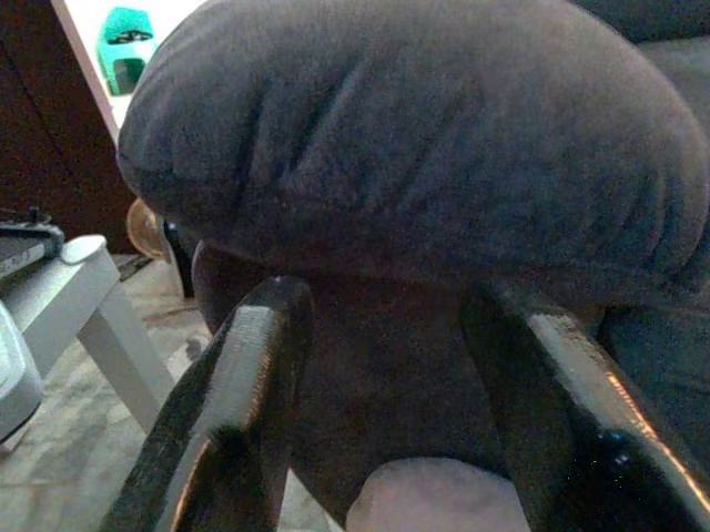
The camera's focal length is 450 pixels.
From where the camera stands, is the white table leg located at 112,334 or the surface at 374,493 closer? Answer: The surface at 374,493.
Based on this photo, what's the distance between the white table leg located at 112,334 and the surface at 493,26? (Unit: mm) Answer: Around 507 millimeters.
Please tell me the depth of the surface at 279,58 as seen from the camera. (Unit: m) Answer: Around 0.147 meters.
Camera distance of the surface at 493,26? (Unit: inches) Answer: Around 6.1 inches.
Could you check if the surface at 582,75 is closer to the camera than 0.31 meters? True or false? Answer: True.
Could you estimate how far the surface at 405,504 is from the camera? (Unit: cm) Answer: Around 29.5 centimeters.
